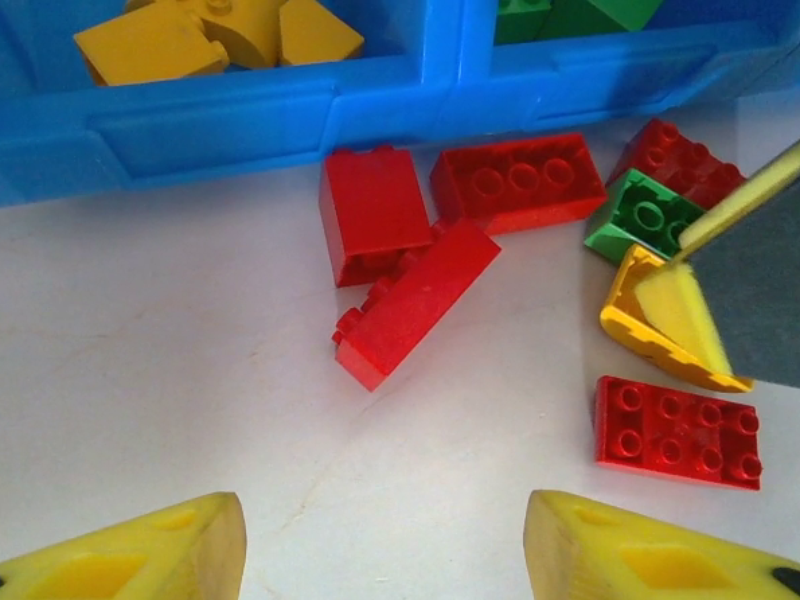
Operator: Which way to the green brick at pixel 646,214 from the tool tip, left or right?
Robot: The green brick at pixel 646,214? right.
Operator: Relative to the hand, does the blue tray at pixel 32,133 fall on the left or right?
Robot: Left, judging by the image.
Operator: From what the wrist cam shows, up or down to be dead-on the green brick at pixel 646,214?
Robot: The gripper should go up.
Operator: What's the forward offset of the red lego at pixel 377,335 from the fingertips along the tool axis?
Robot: Around 8.1 centimeters to go.
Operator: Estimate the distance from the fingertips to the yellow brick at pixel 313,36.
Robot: The fingertips are 17.2 centimeters from the yellow brick at pixel 313,36.
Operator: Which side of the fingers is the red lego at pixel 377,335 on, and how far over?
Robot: From here, 0.2 centimeters left.
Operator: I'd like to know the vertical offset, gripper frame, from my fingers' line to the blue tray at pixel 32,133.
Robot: Should be 5.7 centimeters up.
